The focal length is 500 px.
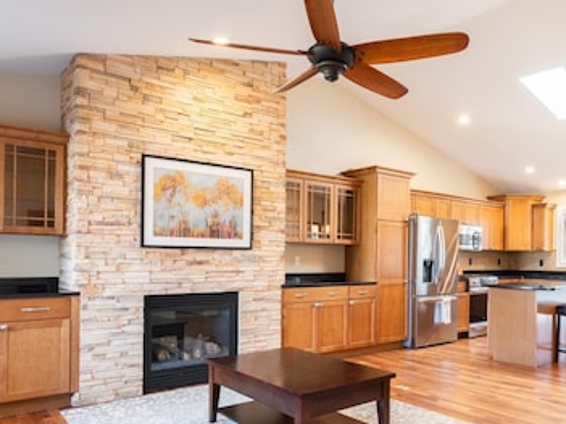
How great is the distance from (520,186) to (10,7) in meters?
7.99

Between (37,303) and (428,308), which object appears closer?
(37,303)

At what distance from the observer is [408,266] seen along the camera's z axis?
6.80 meters

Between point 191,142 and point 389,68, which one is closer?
point 191,142

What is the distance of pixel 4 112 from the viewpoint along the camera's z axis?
16.4 ft

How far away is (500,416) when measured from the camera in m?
3.60

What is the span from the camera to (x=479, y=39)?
17.7ft

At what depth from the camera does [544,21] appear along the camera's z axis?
4.78 m

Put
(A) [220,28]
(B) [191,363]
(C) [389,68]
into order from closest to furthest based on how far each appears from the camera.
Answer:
(A) [220,28] < (B) [191,363] < (C) [389,68]

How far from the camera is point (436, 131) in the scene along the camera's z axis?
7763 mm

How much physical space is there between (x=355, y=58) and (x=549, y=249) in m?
7.23

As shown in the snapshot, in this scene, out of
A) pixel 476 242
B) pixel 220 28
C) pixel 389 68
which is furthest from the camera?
pixel 476 242

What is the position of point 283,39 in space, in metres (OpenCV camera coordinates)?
(0.04, -1.50, 4.63)

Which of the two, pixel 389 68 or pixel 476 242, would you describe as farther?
pixel 476 242

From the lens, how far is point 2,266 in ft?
15.9

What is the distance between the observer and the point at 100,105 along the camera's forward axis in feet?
15.9

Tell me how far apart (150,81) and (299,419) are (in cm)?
356

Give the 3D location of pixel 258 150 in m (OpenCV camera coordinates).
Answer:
(-0.22, -0.65, 5.67)

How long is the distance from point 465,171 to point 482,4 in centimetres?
514

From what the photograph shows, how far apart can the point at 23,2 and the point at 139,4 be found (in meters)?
0.68

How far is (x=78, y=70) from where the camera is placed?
4.79 meters

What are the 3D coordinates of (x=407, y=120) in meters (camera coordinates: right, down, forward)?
(1.96, -1.42, 7.74)

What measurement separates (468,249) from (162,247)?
530 centimetres
